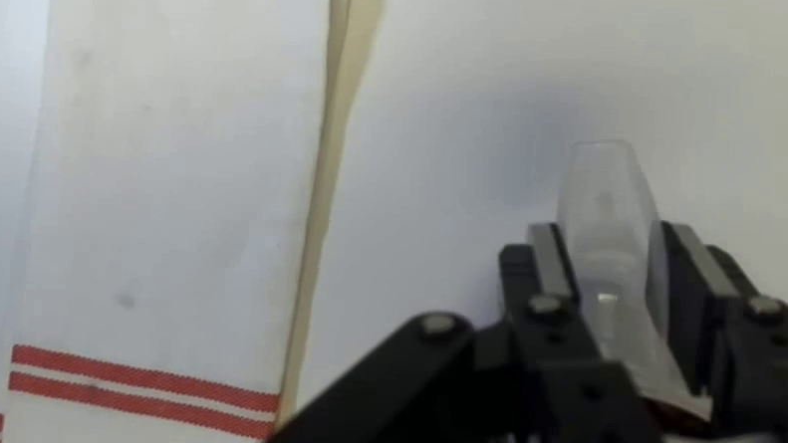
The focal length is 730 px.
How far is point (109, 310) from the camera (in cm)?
37.9
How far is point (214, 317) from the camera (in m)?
0.38
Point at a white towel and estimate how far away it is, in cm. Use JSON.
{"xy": [133, 408], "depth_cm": 38.5}
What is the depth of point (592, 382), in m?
0.10
